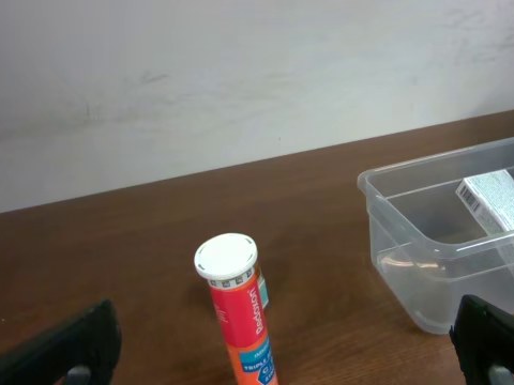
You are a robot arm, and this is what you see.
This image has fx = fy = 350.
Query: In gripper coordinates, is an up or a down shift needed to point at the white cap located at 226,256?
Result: Down
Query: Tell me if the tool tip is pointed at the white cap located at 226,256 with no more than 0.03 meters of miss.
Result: No
